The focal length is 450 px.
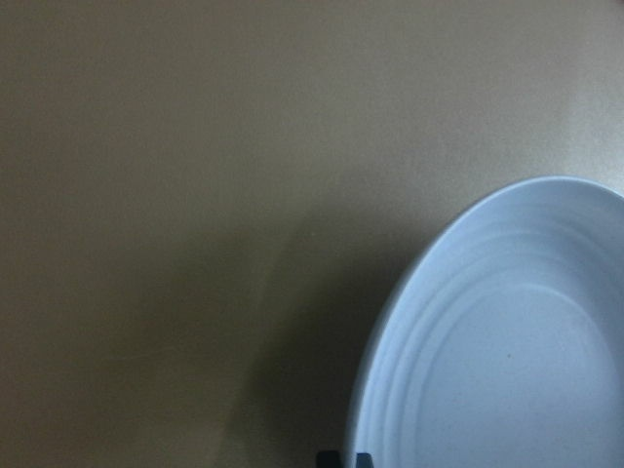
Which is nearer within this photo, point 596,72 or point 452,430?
point 452,430

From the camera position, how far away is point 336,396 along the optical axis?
0.606ft

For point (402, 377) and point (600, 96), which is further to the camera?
point (600, 96)

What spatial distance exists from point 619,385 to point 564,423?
0.140ft

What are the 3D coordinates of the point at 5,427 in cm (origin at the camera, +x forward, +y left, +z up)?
(13.7, 9.4, -5.8)

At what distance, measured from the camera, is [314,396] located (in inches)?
7.12

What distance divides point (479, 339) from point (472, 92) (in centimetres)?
12.4

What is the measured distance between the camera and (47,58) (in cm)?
15.0

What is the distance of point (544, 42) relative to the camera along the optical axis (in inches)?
10.23

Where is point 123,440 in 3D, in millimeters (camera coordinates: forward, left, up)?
(151, 63, -68)

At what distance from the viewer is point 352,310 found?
0.628ft

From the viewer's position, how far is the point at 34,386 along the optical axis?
141 millimetres

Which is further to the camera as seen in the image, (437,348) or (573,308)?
(573,308)

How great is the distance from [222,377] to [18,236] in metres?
0.083

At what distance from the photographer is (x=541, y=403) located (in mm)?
216

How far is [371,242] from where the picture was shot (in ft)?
0.653

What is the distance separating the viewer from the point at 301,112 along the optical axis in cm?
18.9

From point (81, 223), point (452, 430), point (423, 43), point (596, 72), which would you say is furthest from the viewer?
point (596, 72)

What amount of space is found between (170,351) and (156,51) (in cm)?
10.8

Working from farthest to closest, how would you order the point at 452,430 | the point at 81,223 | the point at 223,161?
the point at 452,430 → the point at 223,161 → the point at 81,223

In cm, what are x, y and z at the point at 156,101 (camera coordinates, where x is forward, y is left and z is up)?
(16.4, 5.6, 4.9)

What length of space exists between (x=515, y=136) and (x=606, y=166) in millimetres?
79

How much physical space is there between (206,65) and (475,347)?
0.163 metres
